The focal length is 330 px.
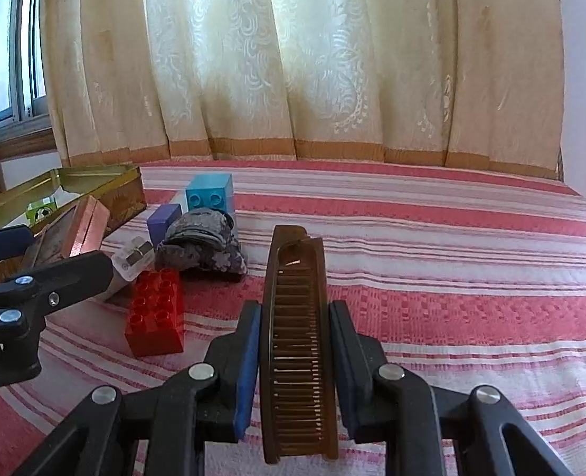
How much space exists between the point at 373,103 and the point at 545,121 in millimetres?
329

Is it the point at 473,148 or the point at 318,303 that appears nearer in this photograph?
the point at 318,303

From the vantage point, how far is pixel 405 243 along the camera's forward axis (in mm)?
277

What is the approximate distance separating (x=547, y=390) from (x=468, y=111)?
46.2 cm

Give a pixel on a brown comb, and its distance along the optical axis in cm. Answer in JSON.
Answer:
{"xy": [297, 327], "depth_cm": 11.0}

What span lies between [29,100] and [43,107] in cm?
7.0

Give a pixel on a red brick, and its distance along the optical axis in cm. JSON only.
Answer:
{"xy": [157, 312], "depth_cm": 17.3}

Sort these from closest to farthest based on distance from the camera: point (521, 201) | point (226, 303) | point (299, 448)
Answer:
point (299, 448), point (226, 303), point (521, 201)

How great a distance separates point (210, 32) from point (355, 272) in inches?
19.91

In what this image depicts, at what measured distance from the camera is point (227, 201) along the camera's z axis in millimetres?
241

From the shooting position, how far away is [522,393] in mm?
125

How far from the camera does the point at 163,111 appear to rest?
541 millimetres

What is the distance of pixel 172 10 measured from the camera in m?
0.432

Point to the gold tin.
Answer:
(99, 180)

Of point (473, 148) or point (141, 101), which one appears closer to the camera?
point (473, 148)

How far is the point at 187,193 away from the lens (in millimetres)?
236

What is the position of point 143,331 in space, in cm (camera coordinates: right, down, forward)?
(-8.2, 5.2, 16.0)

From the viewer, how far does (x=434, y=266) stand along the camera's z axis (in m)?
0.243

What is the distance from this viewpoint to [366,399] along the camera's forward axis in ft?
0.236

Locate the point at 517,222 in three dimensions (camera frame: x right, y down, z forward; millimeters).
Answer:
(260, -16, 311)
